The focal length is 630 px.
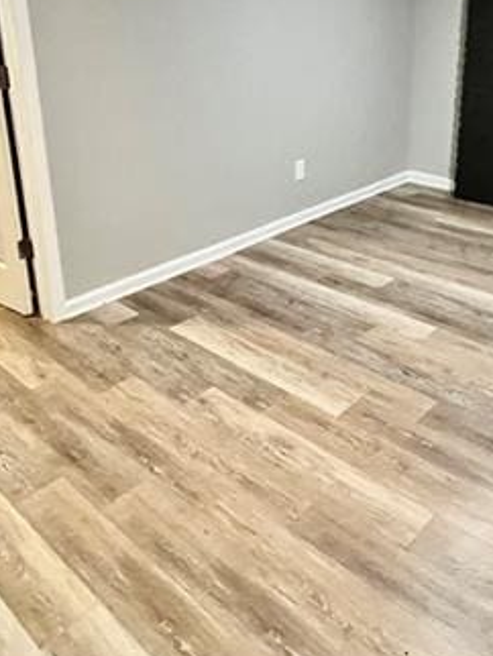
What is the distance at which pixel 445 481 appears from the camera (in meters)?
2.09

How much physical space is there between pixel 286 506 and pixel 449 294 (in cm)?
161

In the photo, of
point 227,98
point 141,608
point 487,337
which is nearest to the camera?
point 141,608

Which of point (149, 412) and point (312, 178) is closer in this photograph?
point (149, 412)

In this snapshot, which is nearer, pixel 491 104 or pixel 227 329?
pixel 227 329

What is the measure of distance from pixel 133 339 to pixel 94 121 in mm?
1018

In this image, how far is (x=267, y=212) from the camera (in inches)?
152

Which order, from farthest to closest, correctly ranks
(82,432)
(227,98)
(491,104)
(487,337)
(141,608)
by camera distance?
(491,104), (227,98), (487,337), (82,432), (141,608)

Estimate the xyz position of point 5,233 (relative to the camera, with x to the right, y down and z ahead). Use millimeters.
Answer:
(-1110, -473, 2973)

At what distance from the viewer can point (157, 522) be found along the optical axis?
2015mm

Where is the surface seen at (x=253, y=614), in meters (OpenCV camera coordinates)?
(0.03, 0.67, 1.75)

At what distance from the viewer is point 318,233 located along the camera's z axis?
3978 mm

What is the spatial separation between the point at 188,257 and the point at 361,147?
169cm

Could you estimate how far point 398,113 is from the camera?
456cm

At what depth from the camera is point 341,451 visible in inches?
87.6

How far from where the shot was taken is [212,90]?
323 centimetres

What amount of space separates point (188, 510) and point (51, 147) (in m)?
1.68

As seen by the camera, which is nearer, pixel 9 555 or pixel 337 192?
pixel 9 555

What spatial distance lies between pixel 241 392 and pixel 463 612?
1.09m

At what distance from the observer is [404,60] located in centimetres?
441

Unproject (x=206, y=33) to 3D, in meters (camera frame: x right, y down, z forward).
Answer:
(-0.21, -1.55, 3.07)

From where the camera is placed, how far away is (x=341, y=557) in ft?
6.16

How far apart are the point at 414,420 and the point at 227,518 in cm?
77
